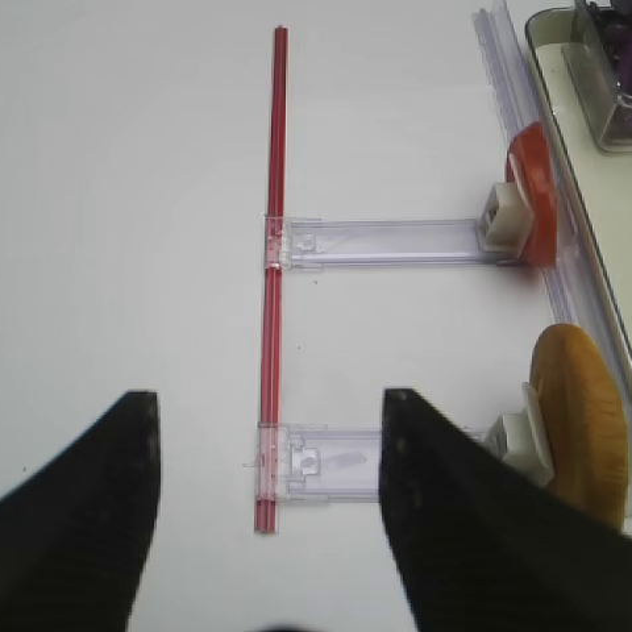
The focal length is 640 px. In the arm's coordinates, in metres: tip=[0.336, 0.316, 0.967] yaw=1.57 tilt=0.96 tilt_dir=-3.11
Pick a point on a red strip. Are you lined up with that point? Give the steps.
Red strip: pixel (273, 263)
Going straight down, the gripper lands at: (287, 602)
Error right in the picture ≈ -0.003 m
Error up in the picture ≈ 0.190 m
Picture right, in the arm's axes = (cos(yaw), sin(yaw)) = (cos(1.57), sin(1.57)) = (0.001, 1.000)
Picture up, in the arm's axes = (-sin(yaw), cos(yaw)) = (-1.000, 0.001)
Move = error right * picture right + error up * picture up = -0.003 * (0.001, 1.000) + 0.190 * (-1.000, 0.001) = (-0.190, -0.003) m
Goal = tip + move = (0.336, 0.316) + (-0.190, -0.003) = (0.146, 0.313) m
Length of the move = sqrt((-0.190)^2 + (-0.003)^2) = 0.190 m
Lined up (within 0.02 m)? 0.190 >= 0.02, so no
